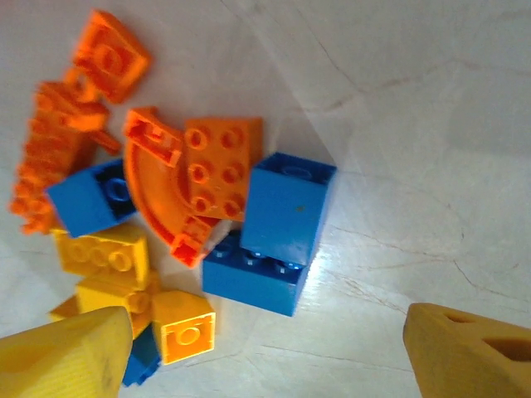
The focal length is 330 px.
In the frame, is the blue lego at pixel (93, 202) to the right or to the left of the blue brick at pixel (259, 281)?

left

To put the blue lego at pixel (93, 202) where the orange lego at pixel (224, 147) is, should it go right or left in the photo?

right

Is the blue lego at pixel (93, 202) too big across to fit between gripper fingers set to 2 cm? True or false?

true

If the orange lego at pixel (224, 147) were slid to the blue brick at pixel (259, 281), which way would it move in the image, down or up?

down

